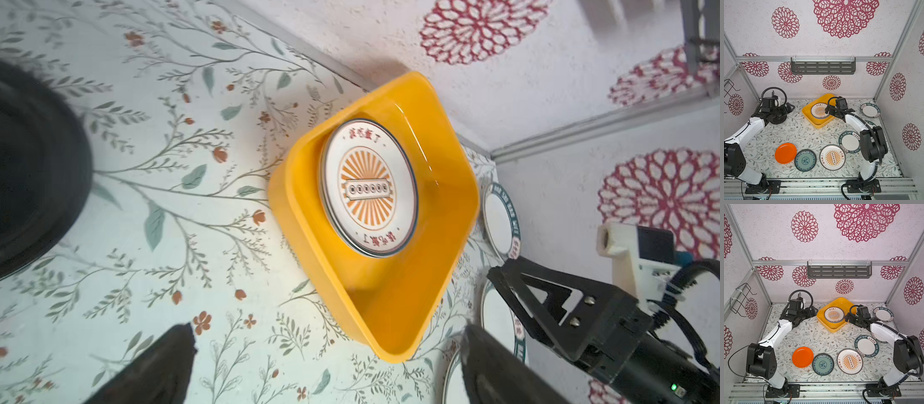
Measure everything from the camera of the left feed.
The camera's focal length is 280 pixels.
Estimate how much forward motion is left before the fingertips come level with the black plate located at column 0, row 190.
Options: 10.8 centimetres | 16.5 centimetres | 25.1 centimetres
10.8 centimetres
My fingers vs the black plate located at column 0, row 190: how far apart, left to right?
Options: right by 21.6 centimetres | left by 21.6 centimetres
left by 21.6 centimetres
